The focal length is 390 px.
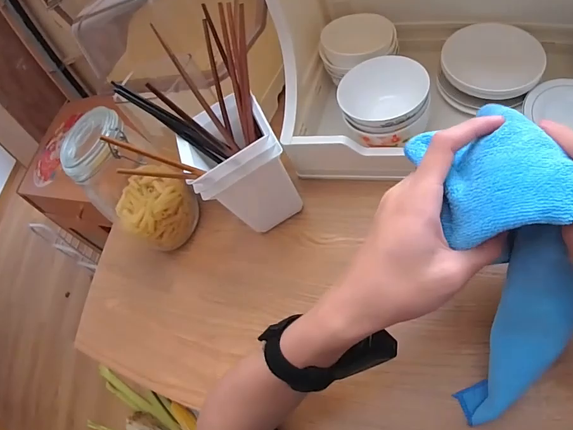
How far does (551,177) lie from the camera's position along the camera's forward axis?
171 mm

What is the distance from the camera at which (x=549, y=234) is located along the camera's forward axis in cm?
22.4

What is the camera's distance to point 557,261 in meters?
0.226

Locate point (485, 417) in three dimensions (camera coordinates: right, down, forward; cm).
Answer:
(16.7, 19.2, 28.9)

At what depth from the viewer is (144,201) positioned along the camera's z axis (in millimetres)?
502

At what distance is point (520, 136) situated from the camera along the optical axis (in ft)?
0.644

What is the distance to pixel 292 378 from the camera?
0.278m

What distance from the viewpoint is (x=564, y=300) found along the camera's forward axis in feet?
0.769

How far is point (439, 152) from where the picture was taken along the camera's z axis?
0.213 m

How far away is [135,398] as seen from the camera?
66.5cm

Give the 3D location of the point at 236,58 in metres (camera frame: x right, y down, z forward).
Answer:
(-0.061, -0.165, 0.398)
